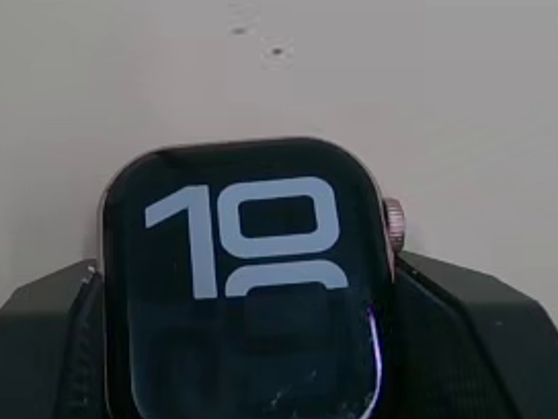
In terms of distance to the camera, between pixel (37, 407) and pixel (304, 288) the larger belongs to pixel (304, 288).
The estimated depth of pixel (3, 263) from the camera is 11 centimetres.
From the look of it, pixel (21, 183) is 11 centimetres from the camera.
Pixel (167, 339) lies at roughly 9 centimetres from the camera.
Pixel (54, 79) and pixel (296, 272) differ in depth, and the closer of them is pixel (296, 272).
Measured in 3D, the distance from pixel (37, 407) to pixel (167, 339) is 3 centimetres.
